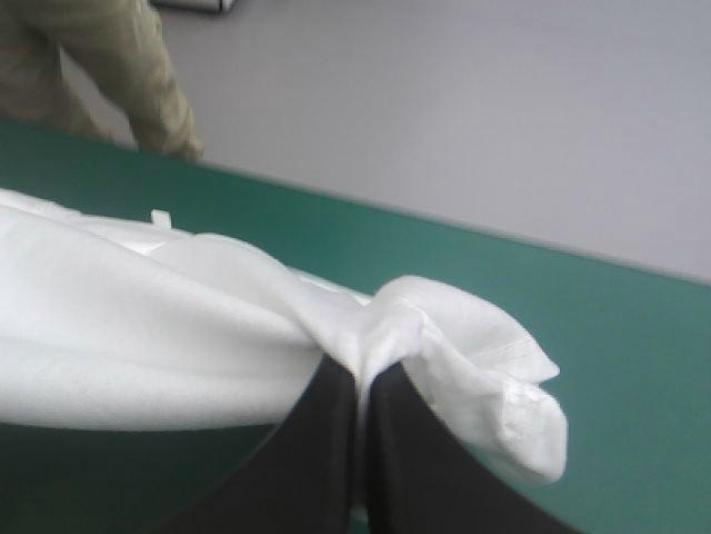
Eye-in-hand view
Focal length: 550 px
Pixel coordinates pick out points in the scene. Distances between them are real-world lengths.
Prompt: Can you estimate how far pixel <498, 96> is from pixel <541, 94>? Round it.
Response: Measured in 3D, the distance from pixel <541, 94> to pixel <498, 96> is 11 cm.

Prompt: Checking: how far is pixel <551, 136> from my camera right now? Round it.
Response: Pixel <551, 136> is at a depth of 135 cm.

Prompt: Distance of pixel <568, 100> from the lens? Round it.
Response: The depth of pixel <568, 100> is 142 cm.

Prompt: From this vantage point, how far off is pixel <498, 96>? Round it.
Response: Measured from the camera, pixel <498, 96> is 144 cm away.

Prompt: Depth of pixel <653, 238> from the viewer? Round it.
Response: In this image, the depth of pixel <653, 238> is roughly 119 cm.

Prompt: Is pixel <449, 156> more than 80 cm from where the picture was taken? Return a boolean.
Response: True

